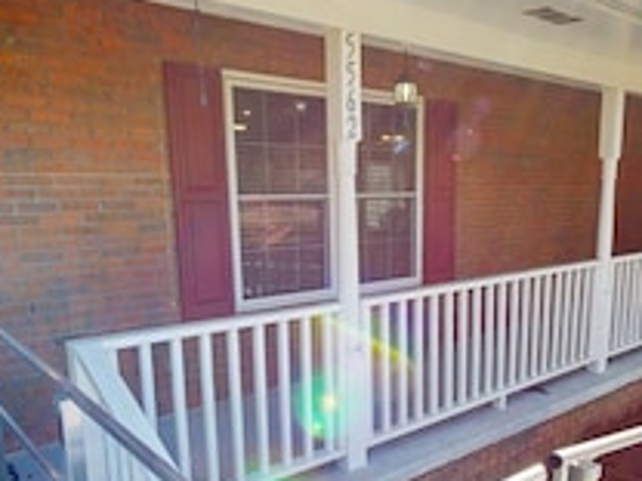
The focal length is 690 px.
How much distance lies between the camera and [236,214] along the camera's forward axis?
15.6 feet

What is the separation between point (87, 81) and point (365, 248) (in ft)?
7.98

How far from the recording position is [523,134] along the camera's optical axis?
6484 millimetres

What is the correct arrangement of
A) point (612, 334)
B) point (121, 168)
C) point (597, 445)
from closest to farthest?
point (597, 445) < point (121, 168) < point (612, 334)

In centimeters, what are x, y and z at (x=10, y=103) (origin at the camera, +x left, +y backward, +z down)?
(159, -396, -69)

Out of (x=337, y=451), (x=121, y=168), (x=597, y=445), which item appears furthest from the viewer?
(x=121, y=168)

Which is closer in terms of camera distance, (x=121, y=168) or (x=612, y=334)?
(x=121, y=168)

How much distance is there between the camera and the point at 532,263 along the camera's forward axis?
6766 mm

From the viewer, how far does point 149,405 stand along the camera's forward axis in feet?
9.09

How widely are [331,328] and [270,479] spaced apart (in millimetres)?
809

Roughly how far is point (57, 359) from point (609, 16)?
3.72 meters

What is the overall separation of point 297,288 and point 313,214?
568 mm

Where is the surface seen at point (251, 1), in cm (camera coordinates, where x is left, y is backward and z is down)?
(25, -305, -97)

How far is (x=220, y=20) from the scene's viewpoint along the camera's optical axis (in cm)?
456

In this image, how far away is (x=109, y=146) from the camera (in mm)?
4240

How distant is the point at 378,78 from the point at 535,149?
6.69 ft

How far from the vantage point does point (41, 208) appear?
13.3 feet

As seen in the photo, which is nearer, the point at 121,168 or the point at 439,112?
the point at 121,168

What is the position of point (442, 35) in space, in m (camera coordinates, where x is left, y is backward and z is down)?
(-0.69, -3.77, -1.07)

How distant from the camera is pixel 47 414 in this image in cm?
416

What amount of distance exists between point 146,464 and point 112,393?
0.92 m

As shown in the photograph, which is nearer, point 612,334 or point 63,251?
point 63,251

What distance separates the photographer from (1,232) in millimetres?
3952
